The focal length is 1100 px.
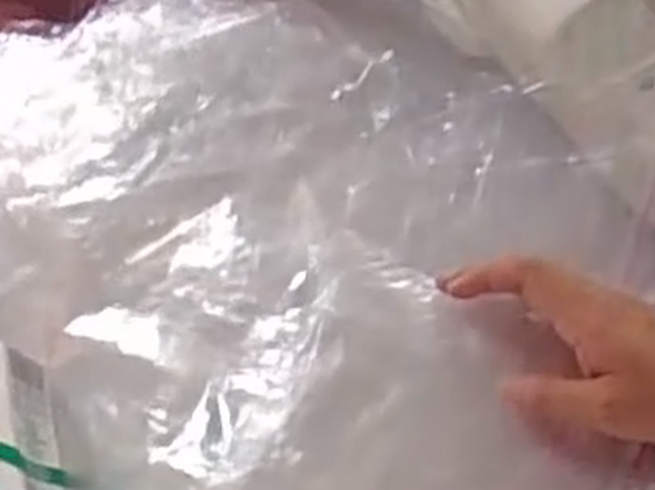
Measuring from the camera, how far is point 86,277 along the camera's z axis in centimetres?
61.1

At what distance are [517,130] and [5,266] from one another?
0.29m

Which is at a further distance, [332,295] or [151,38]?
[151,38]

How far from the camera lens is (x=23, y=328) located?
2.018 feet

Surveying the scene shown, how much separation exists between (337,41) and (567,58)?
130 mm

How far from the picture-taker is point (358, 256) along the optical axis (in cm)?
57.0

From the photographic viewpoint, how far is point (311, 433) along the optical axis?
0.54 m

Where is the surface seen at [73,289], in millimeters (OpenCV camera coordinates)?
(-137, 25, 612)

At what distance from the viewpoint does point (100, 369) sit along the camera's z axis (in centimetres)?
58.4

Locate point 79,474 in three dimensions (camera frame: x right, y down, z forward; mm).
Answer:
(-126, 117, 568)

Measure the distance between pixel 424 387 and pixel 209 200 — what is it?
0.16 metres

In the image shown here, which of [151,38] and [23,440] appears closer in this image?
[23,440]

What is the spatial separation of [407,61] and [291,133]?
0.247 ft

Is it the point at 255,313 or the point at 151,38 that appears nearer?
the point at 255,313

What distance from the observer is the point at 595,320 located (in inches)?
19.22

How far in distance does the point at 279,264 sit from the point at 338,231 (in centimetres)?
3.6

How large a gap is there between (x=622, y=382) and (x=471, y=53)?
211 millimetres

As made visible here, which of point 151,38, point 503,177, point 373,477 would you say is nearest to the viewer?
point 373,477

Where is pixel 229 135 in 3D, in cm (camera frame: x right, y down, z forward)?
(-5.3, -5.9, 61.7)

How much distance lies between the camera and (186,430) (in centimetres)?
54.7

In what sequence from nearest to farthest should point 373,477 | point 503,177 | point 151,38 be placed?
point 373,477 → point 503,177 → point 151,38

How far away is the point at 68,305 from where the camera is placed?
2.009ft

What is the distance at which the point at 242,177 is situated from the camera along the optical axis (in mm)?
603
